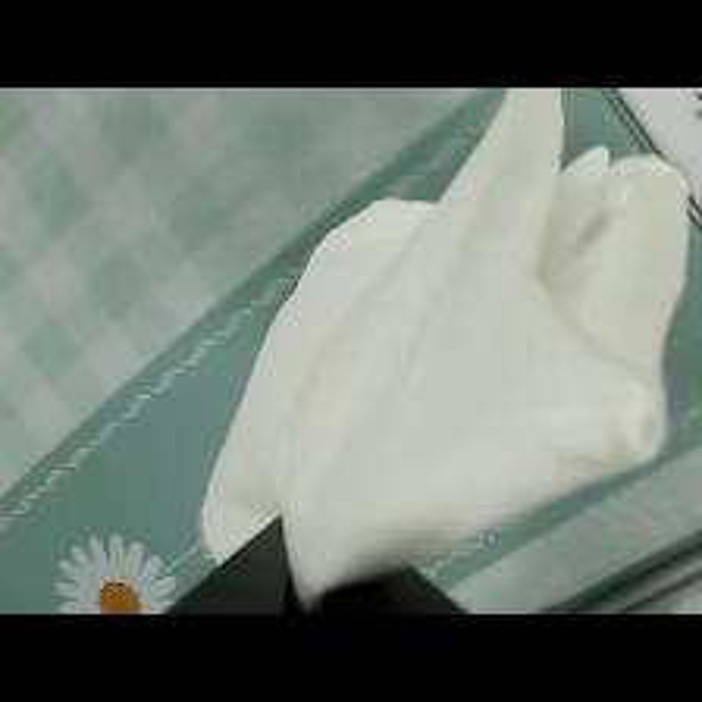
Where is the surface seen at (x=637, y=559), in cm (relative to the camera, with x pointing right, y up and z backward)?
(22.5, -11.5, -48.8)

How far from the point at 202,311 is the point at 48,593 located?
0.29m

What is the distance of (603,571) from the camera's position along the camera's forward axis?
1.628 ft

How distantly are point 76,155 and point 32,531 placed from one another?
32.0 centimetres

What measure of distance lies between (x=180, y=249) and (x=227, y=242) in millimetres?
38

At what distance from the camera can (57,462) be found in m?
0.61

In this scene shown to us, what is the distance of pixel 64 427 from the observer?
0.60 meters

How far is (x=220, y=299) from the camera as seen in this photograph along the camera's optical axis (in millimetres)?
541

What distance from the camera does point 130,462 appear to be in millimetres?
590

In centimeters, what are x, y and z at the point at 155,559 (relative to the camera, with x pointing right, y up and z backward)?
(-12.5, -14.1, -59.9)

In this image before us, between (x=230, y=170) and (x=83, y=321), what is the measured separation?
0.562ft

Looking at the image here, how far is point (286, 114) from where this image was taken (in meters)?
0.50

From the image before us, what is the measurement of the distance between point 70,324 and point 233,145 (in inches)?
7.69

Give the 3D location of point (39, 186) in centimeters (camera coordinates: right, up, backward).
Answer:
(-20.8, 15.9, -56.3)

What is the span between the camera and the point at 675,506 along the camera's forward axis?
47.5 centimetres

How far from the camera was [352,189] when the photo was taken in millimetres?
496

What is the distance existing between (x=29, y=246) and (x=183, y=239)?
133 mm

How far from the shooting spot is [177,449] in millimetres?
575
